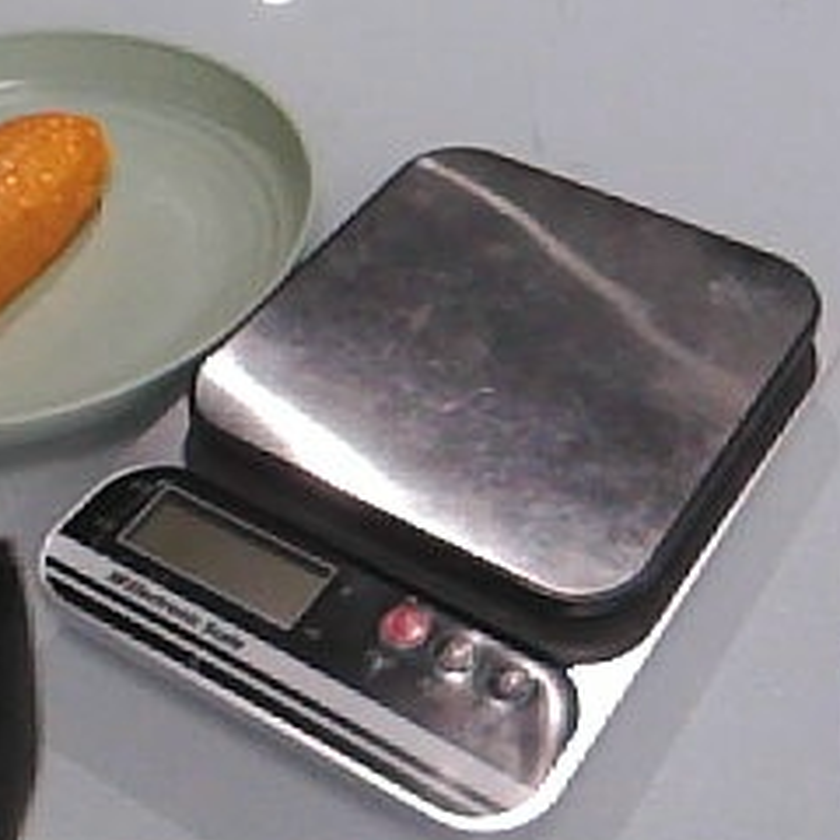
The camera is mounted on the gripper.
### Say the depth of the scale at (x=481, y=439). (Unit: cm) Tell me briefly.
The z-distance from the camera to the scale at (x=481, y=439) is 43.6 cm.

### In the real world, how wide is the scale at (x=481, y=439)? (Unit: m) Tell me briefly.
The scale at (x=481, y=439) measures 0.137 m across.

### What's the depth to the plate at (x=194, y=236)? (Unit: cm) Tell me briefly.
The plate at (x=194, y=236) appears at a camera distance of 55.3 cm.

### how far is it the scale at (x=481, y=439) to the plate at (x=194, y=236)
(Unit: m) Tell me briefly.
Straight-line distance, the scale at (x=481, y=439) to the plate at (x=194, y=236): 0.153 m.

